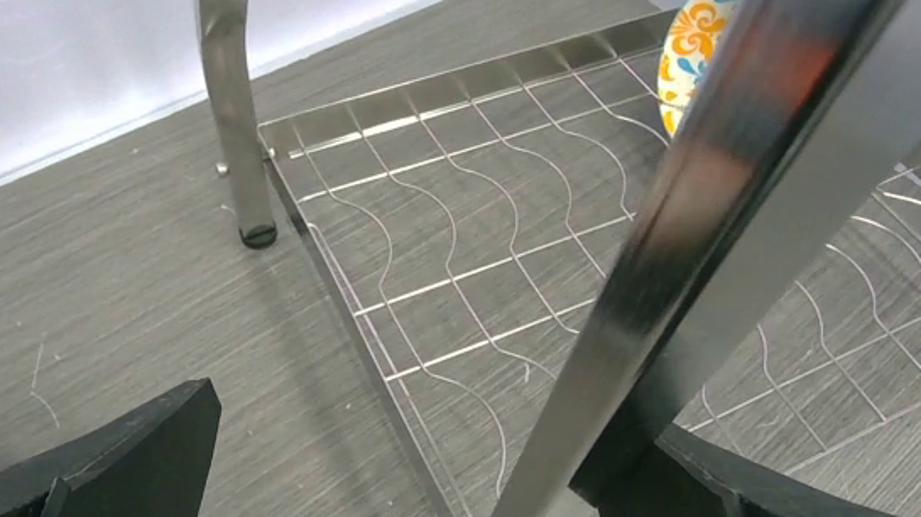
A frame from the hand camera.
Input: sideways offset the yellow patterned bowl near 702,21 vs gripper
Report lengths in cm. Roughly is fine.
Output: 20 centimetres to the right
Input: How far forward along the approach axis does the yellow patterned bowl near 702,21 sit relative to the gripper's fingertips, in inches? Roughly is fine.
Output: 14 inches
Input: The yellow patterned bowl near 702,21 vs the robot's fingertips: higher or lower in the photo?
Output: higher
